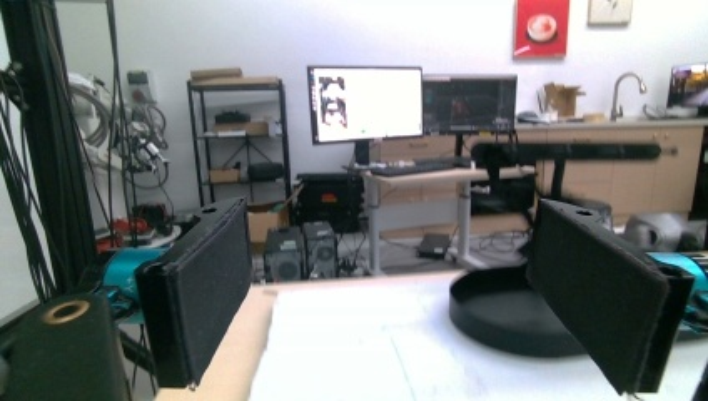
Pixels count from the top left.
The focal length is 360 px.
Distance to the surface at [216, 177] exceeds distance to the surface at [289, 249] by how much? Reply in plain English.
The surface at [216, 177] is farther by 1.38 m.
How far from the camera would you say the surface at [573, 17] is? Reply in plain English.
The camera is 3.12 m from the surface at [573, 17].
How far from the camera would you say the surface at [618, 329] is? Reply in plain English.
It's 0.07 m away.
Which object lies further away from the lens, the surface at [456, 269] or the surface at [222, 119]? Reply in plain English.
The surface at [222, 119] is more distant.
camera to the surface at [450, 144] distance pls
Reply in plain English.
2.68 m or so.
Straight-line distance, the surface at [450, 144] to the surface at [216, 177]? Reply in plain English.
roughly 1.85 m
